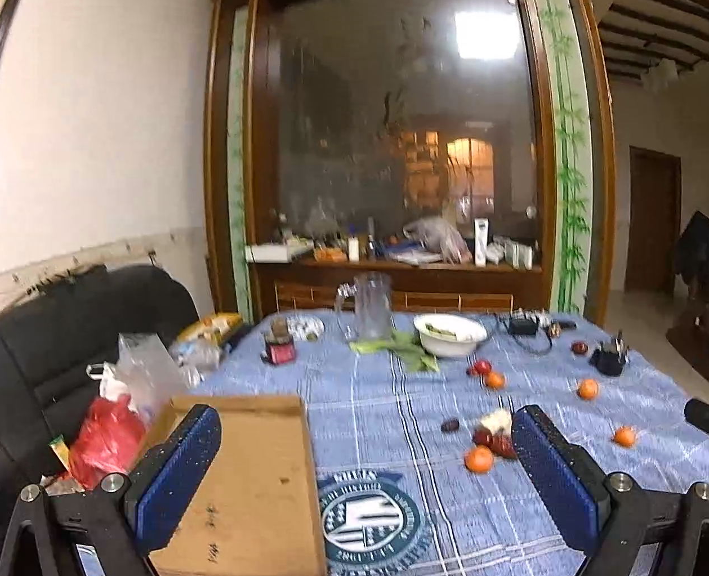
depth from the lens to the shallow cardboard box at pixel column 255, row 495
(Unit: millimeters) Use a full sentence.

Along the camera's viewing axis, the shallow cardboard box at pixel column 255, row 495 is 320 millimeters out.

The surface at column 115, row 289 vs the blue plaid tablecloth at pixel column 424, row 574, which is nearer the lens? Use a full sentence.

Of the surface at column 115, row 289 and the blue plaid tablecloth at pixel column 424, row 574, the camera is closer to the blue plaid tablecloth at pixel column 424, row 574.

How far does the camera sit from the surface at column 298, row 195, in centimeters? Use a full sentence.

Along the camera's viewing axis, the surface at column 298, row 195 is 154.3 centimeters out.

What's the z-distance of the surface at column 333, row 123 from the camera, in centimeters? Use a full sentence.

In camera coordinates, the surface at column 333, row 123 has a depth of 138.7 centimeters.

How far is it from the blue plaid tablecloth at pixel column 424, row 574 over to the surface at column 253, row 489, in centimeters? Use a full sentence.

The estimated distance from the surface at column 253, row 489 to the blue plaid tablecloth at pixel column 424, row 574 is 20.8 centimeters.

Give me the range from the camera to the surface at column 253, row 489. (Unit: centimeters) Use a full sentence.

The surface at column 253, row 489 has a depth from the camera of 32.9 centimeters.

